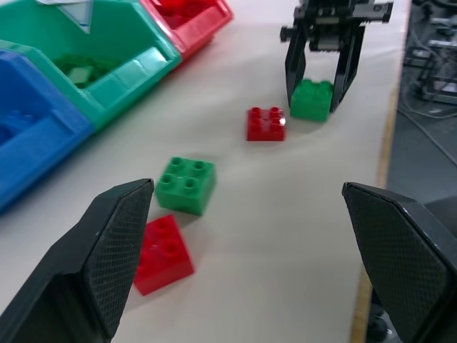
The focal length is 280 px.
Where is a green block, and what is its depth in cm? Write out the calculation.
Location: (186, 185)
Endpoints: (160, 179), (212, 190)
Size in the image = √((212 - 160)² + (190 - 179)²) = 53 px
Physical size ≈ 3.6 cm
Distance from the camera = focal length · physical size / size in the image = 280 · 3.6 / 53 = 19.0 cm
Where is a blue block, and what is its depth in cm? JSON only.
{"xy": [43, 128], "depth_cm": 19.5}
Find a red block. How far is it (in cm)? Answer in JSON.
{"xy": [166, 262], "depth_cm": 14.8}
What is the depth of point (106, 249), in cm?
6.4
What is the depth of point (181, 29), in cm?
29.7
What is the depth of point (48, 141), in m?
0.195
